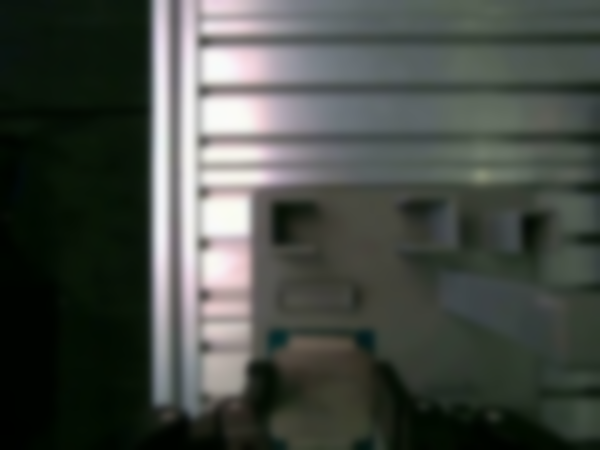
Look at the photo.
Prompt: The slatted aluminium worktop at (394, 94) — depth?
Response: 11.5 inches

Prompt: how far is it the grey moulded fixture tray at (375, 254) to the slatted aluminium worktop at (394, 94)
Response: 5.0 inches

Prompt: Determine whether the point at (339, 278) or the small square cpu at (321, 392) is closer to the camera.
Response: the small square cpu at (321, 392)

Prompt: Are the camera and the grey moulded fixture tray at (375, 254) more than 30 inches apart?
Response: no

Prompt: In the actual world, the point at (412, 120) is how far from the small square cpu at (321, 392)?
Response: 8.7 inches

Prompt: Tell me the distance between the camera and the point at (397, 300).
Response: 11.0 inches

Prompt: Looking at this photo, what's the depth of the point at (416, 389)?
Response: 10.9 inches

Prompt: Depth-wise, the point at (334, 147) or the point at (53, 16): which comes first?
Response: the point at (334, 147)

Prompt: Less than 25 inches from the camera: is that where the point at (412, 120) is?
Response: yes

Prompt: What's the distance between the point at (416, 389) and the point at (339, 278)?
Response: 4.0 inches

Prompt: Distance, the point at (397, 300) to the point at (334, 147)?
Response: 5.0 inches

